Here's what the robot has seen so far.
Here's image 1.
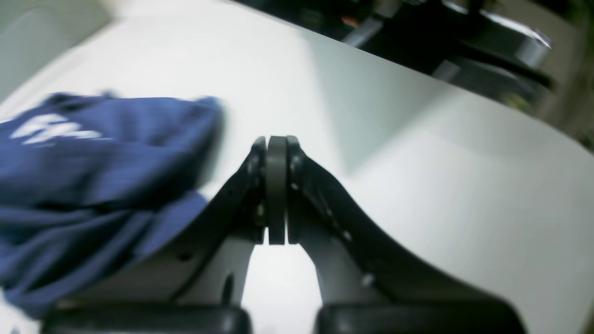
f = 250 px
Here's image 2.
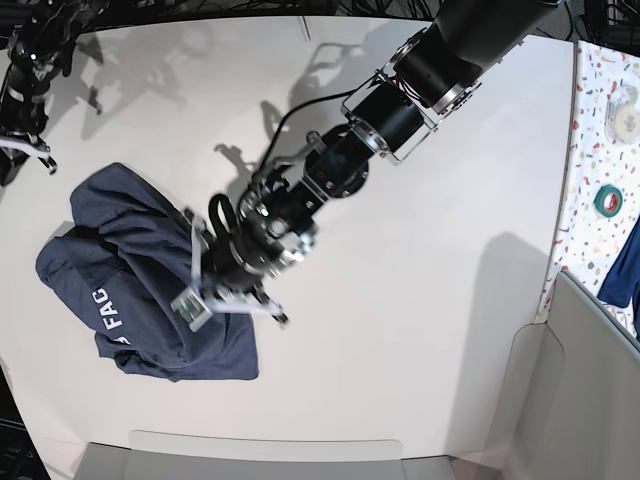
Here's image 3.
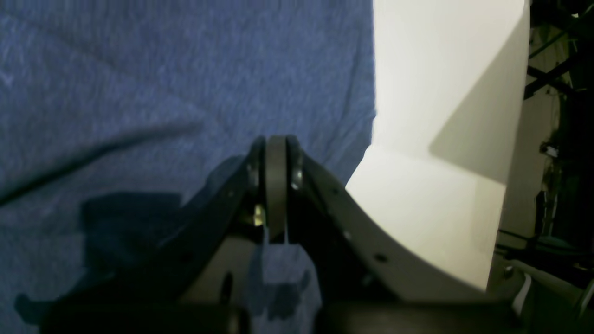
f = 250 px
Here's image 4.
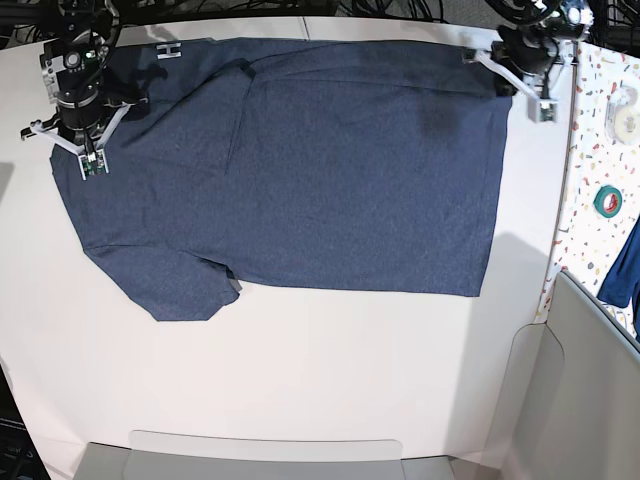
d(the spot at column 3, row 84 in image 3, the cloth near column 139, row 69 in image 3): 5.1 cm.
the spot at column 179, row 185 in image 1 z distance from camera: 26.1 cm.
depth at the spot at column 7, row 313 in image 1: 23.4 cm.
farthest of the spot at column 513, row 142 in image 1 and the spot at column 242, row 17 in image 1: The spot at column 242, row 17 in image 1.
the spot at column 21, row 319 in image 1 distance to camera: 23.0 cm.
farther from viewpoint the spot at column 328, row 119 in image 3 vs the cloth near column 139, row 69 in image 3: The spot at column 328, row 119 in image 3.
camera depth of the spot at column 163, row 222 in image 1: 24.8 cm.
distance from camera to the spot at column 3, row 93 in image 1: 43.7 cm.
